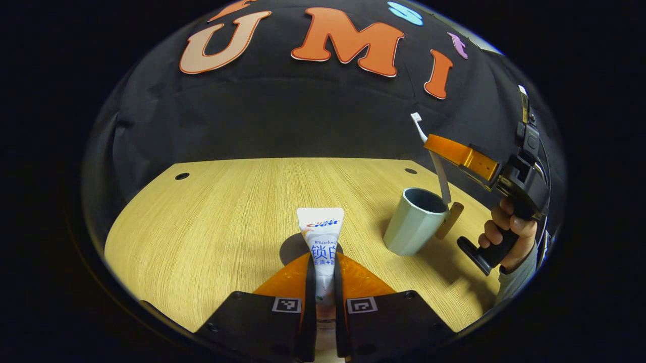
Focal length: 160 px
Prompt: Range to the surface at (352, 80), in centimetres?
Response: The surface at (352, 80) lies at roughly 45.2 centimetres from the camera.

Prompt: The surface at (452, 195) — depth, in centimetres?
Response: From the lens, the surface at (452, 195) is about 51.3 centimetres away.

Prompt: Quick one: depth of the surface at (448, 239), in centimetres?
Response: From the lens, the surface at (448, 239) is about 29.4 centimetres away.

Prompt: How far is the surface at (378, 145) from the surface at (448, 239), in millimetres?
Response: The 3D distance between the surface at (378, 145) and the surface at (448, 239) comes to 537 millimetres.

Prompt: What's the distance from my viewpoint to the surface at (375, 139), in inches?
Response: In camera coordinates, the surface at (375, 139) has a depth of 26.0 inches.

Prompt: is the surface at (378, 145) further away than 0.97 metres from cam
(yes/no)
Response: No

